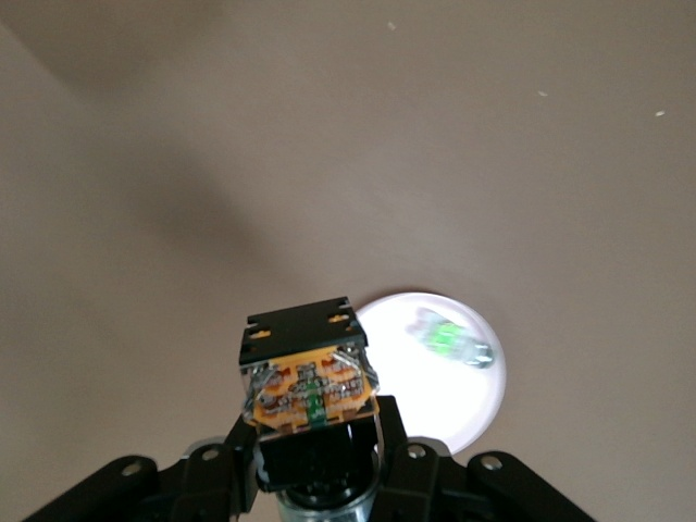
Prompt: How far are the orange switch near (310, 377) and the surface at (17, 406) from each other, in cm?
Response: about 46.0 cm

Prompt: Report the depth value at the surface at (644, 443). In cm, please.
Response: about 47.4 cm

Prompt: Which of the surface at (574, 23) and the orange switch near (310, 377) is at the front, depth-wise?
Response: the orange switch near (310, 377)

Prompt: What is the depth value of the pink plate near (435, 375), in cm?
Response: about 44.8 cm

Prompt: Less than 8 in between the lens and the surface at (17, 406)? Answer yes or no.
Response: no

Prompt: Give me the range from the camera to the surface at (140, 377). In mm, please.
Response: about 429 mm

